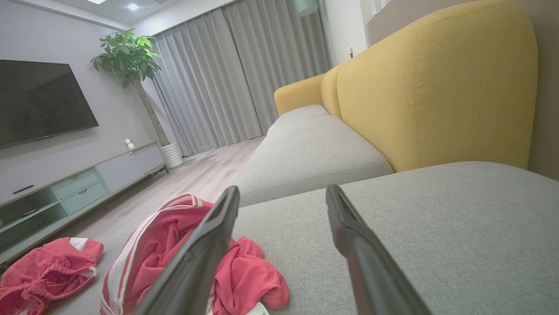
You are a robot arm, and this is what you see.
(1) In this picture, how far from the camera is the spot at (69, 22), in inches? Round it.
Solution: 95 inches.
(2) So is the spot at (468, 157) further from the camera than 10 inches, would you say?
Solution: Yes.
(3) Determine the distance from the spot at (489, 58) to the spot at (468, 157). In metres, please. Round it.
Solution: 0.23 metres.
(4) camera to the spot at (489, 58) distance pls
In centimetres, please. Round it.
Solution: 45 centimetres.
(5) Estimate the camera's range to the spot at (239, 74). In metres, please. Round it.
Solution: 3.60 metres.
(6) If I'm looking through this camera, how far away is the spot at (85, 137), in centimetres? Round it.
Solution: 239 centimetres.
